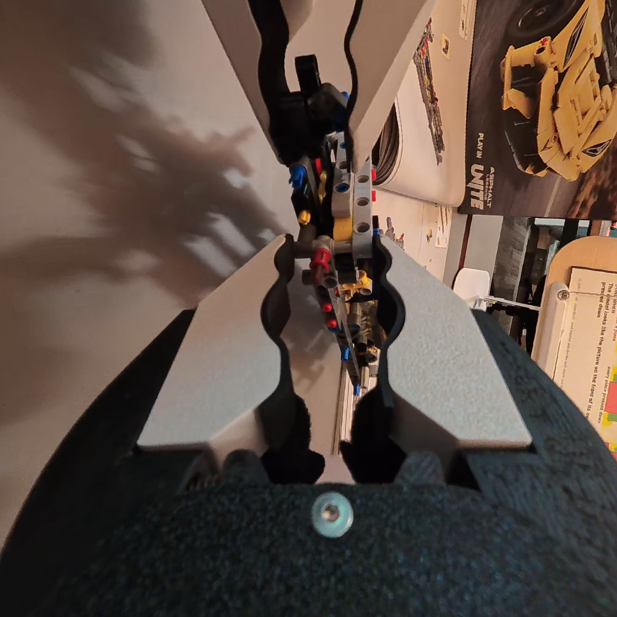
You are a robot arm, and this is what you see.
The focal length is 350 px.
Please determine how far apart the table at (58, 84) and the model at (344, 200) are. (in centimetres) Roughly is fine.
12 centimetres
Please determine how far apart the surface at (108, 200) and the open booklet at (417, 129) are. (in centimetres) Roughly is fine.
26 centimetres
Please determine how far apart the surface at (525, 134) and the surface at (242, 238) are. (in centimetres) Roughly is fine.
36 centimetres
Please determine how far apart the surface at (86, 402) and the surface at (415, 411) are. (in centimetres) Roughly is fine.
17 centimetres
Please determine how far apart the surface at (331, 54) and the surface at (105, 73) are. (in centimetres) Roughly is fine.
16 centimetres
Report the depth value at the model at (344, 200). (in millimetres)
It's roughly 136 millimetres from the lens.
